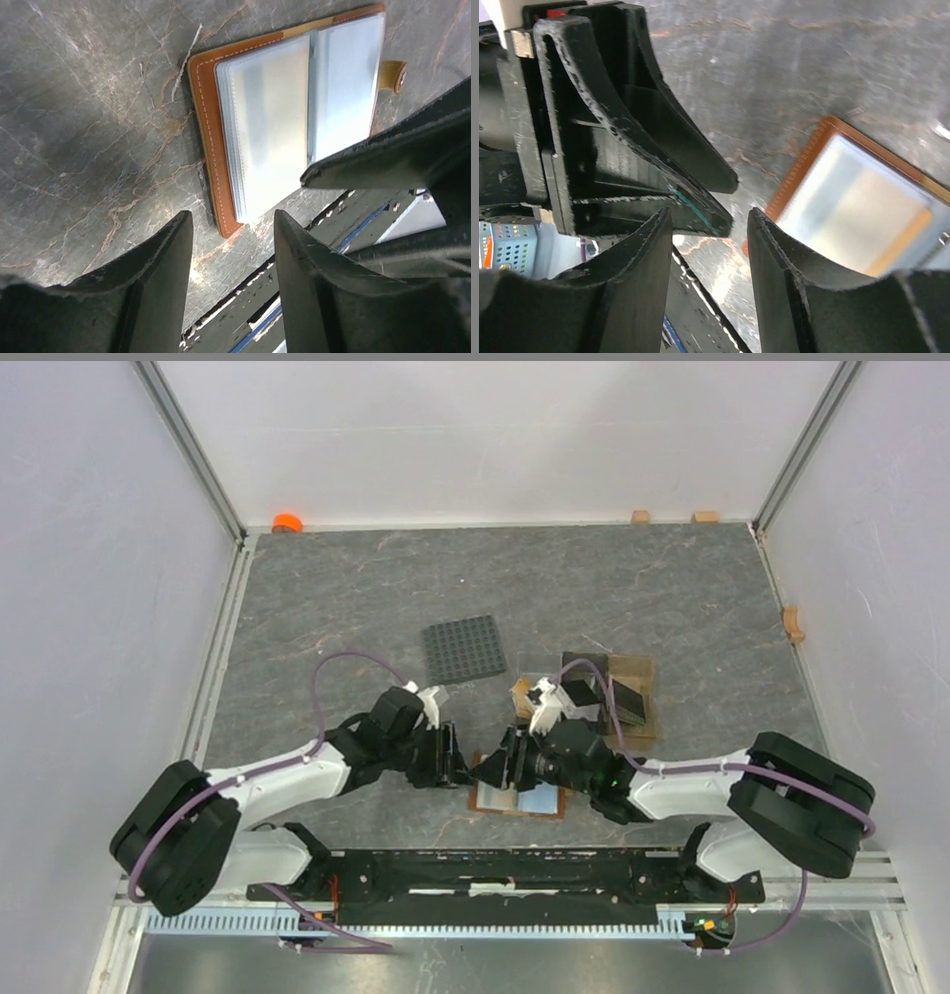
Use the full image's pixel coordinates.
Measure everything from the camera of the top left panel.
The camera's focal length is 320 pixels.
**Question:** Under 10 cm from my fingertips to the holder at 286,125?
(A) Yes
(B) No
**Answer:** (A)

